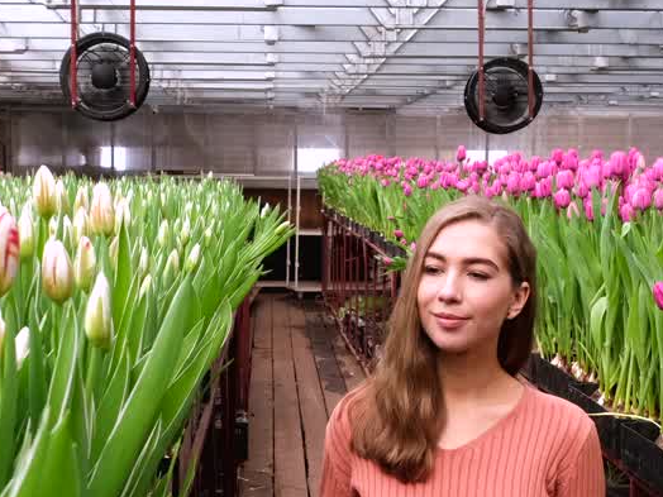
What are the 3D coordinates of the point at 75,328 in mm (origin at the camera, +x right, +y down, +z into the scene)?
(-132, 41, 737)

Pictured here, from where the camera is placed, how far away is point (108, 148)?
23003mm

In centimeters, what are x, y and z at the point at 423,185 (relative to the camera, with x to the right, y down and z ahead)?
(41, -28, 644)

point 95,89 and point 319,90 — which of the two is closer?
point 95,89

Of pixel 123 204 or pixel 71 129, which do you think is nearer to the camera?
pixel 123 204

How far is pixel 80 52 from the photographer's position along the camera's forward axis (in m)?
7.15

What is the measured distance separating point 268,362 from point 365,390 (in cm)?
762

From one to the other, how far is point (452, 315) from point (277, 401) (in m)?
6.11

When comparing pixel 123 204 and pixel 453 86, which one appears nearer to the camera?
pixel 123 204

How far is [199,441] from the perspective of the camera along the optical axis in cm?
174

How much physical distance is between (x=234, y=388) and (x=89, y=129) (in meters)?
18.8

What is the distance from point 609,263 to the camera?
107 inches

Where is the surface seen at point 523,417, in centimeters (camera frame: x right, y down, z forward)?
(22, 19, 164)

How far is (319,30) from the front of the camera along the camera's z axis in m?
13.1

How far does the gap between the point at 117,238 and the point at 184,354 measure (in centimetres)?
22

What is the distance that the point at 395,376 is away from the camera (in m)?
1.64

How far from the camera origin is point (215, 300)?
1.73 meters

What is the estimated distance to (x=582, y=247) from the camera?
2.98 meters

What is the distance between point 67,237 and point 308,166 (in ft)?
72.1

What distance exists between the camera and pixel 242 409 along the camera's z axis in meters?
5.28

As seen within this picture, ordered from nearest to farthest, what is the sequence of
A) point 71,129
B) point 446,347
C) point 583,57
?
point 446,347 < point 583,57 < point 71,129

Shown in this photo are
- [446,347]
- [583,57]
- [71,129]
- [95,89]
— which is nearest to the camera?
[446,347]

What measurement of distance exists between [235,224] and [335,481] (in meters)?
1.74
